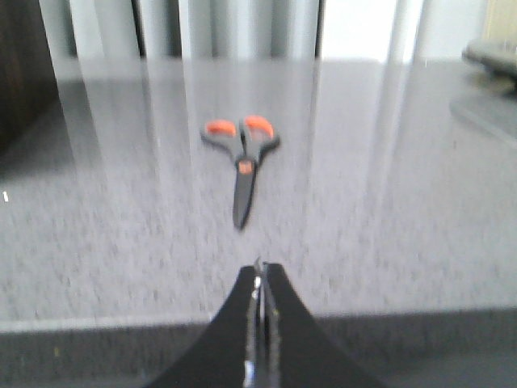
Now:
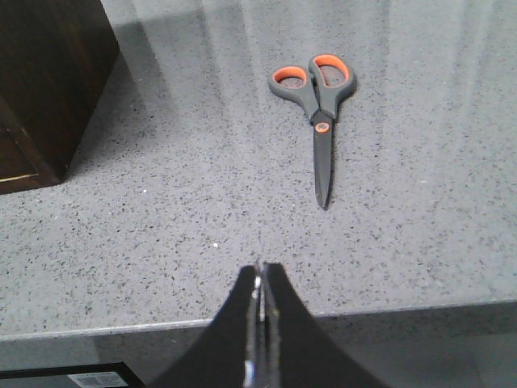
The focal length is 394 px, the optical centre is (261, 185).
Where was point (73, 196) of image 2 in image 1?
out of view
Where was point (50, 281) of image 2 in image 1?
out of view
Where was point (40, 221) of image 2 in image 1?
out of view
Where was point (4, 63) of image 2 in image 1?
out of view
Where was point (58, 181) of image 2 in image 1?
out of view
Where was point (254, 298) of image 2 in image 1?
on the gripper
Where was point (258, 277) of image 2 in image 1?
on the gripper
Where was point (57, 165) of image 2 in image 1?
out of view
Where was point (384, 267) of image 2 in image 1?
hidden
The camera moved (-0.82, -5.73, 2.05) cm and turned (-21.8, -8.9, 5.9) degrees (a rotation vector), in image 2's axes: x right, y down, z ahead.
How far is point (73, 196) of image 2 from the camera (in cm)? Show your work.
Same point in image 1: out of view, so can't triangulate
Estimated depth ~ 31.8 cm
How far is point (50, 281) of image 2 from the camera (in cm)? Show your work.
Same point in image 1: out of view, so can't triangulate
Estimated depth ~ 26.0 cm
